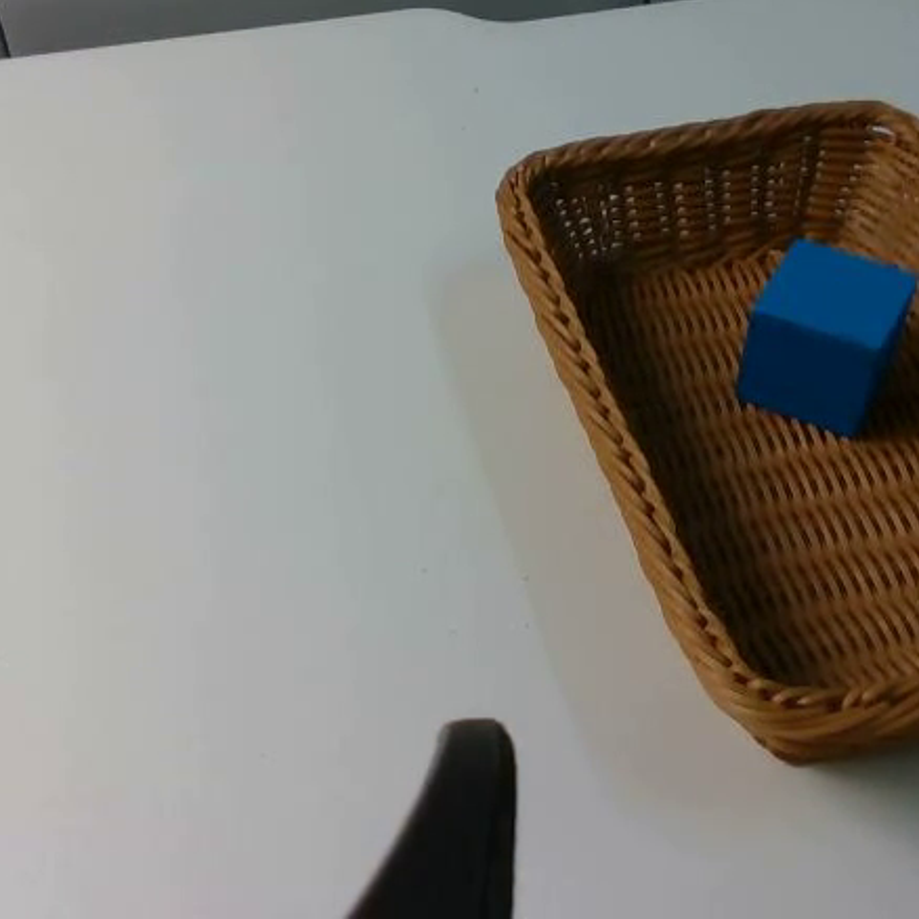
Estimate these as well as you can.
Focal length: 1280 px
gripper aperture needed for the blue cube? Report lengths in centimetres.
Around 5.3 centimetres.
Report the point-to-point distance between the basket at (907,582) and the blue cube at (827,319). Report lengths in centimetres.
Around 10.3 centimetres.
